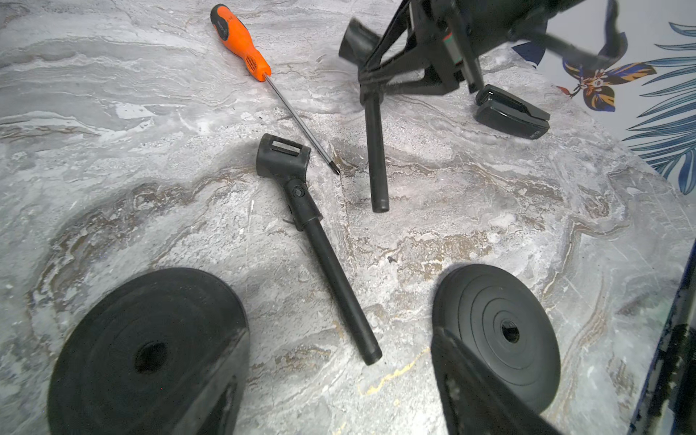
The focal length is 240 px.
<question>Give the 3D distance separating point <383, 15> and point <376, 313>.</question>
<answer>around 46.0 centimeters</answer>
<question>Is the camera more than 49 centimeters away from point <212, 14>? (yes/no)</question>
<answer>no</answer>
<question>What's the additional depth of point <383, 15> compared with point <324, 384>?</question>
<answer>around 25.2 centimeters</answer>
